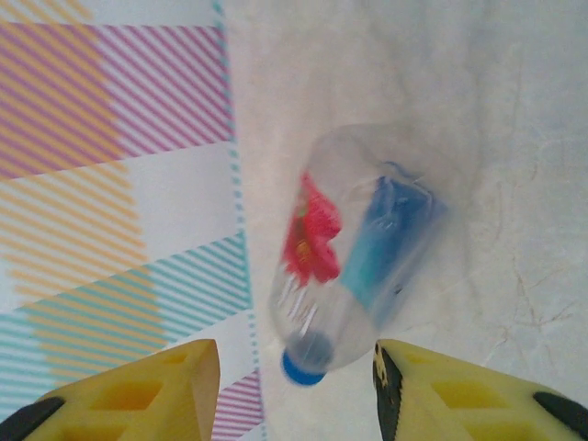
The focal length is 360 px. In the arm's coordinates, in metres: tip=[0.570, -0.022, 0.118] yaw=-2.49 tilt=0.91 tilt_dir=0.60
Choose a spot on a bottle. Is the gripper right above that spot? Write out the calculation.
Bottle: at (368, 215)
Spot straight below the gripper: (487, 242)
Offset right in the image ≈ -0.055 m
Offset up in the image ≈ -0.003 m
Image right, in the arm's axes = (cos(yaw), sin(yaw)) = (cos(-2.49), sin(-2.49)) = (-0.795, -0.606)
Image up, in the arm's axes = (-sin(yaw), cos(yaw)) = (0.606, -0.795)
Move = offset right · image right + offset up · image up = -0.055 · (-0.795, -0.606) + (-0.003) · (0.606, -0.795) = (0.042, 0.036) m
New position = tip + move = (0.570, -0.022) + (0.042, 0.036) = (0.612, 0.014) m
Length of the move = √(0.042² + 0.036²) = 0.055 m
Lined up (within 0.02 m)? 0.055 ≥ 0.02, so no
